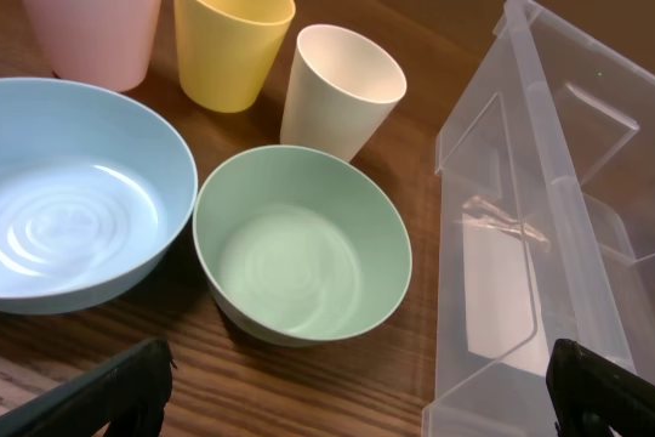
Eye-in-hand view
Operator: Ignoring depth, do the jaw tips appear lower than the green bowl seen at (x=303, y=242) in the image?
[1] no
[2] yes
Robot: 2
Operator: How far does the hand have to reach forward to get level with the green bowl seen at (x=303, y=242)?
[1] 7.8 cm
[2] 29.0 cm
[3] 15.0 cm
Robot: 3
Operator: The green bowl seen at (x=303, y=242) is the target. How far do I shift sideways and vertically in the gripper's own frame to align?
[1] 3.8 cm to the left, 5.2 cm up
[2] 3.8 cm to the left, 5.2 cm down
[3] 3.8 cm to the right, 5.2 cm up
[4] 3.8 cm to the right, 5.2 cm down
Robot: 2
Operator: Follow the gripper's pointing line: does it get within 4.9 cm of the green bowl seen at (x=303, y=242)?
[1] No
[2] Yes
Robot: 1
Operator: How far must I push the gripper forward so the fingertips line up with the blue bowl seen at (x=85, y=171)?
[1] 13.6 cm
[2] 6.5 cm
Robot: 1
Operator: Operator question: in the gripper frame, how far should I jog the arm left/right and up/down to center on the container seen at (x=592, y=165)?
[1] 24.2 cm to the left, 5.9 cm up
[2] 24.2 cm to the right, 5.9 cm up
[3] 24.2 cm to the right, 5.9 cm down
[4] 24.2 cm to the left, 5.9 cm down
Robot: 3
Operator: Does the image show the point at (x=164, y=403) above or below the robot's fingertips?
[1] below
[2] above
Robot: 1
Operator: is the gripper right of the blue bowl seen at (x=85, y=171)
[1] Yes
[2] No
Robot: 1
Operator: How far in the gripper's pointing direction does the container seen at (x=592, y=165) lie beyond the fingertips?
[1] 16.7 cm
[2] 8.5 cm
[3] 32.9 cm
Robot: 3
